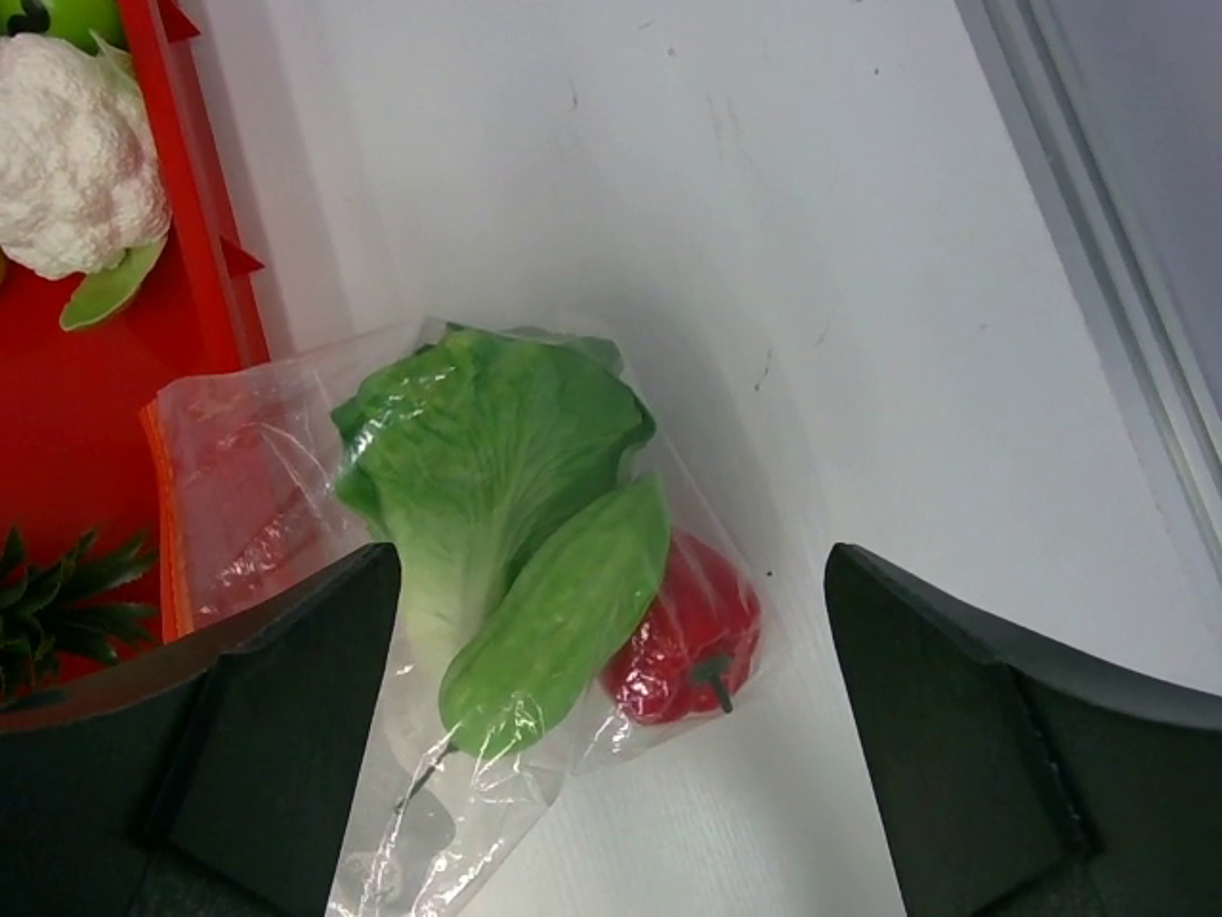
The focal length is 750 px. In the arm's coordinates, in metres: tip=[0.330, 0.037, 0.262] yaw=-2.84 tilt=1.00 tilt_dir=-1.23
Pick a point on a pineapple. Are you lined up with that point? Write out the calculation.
Pineapple: pixel (58, 612)
Going straight down, the gripper lands at: (638, 563)
Gap right in the picture ≈ -0.271 m
Gap up in the picture ≈ -0.020 m
Picture right, in the arm's axes = (cos(yaw), sin(yaw)) = (cos(-2.84), sin(-2.84)) = (-0.955, -0.297)
Picture up, in the arm's axes = (-sin(yaw), cos(yaw)) = (0.297, -0.955)
Move = gap right × picture right + gap up × picture up = -0.271 × (-0.955, -0.297) + (-0.020) × (0.297, -0.955) = (0.253, 0.100) m
New position = tip + move = (0.330, 0.037) + (0.253, 0.100) = (0.583, 0.137) m
Distance to move = √(0.253² + 0.100²) = 0.272 m
Lined up (within 0.02 m)? 0.272 ≥ 0.02, so no
